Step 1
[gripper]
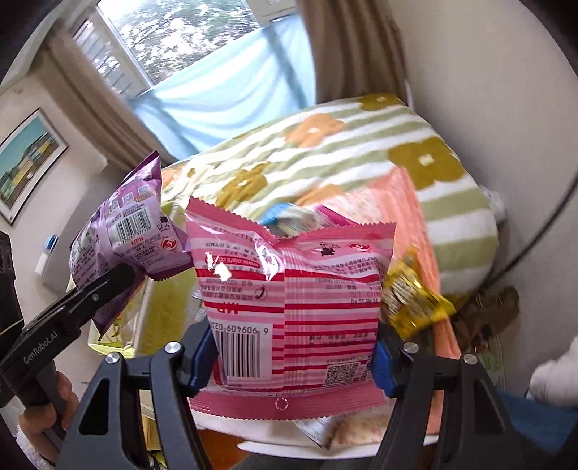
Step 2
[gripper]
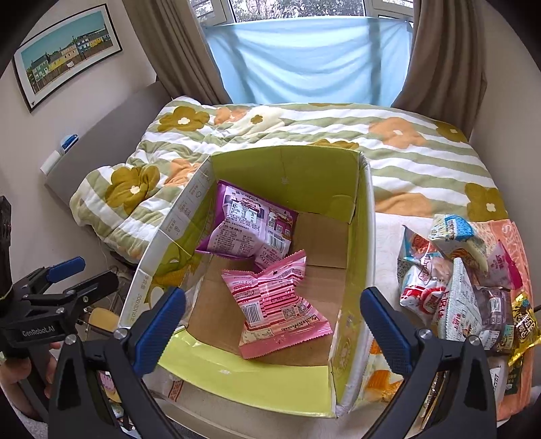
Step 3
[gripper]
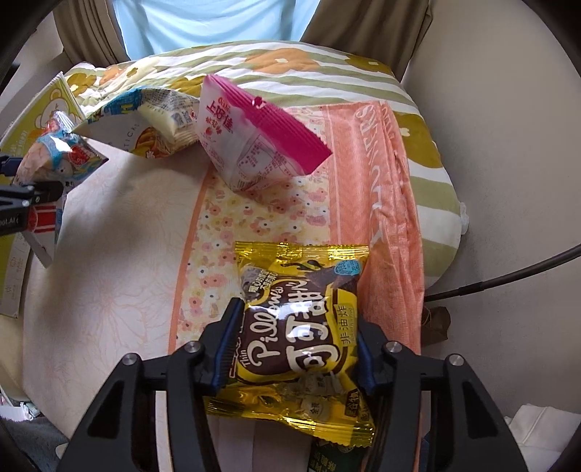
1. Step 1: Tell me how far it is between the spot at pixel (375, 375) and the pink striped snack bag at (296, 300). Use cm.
5.3
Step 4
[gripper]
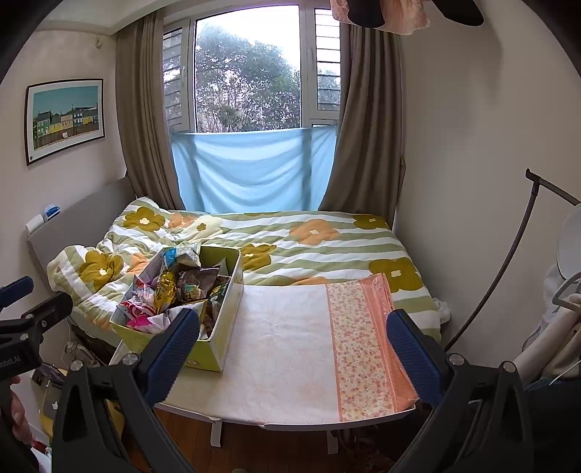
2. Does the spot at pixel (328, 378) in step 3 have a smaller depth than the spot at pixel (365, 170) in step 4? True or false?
true
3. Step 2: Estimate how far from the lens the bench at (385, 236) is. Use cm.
31.3
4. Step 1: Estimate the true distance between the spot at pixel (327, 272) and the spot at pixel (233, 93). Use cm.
155.9
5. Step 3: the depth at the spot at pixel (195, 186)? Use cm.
17.7
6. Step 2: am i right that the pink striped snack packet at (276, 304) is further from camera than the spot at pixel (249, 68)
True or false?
false
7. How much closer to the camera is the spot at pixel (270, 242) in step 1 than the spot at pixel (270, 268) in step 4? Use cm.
92.3
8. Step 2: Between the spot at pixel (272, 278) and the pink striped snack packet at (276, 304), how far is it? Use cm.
3.4
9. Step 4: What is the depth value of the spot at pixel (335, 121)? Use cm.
146.8
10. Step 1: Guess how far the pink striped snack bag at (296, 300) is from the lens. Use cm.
9.0
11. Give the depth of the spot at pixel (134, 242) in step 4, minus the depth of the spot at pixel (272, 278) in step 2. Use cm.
84.2
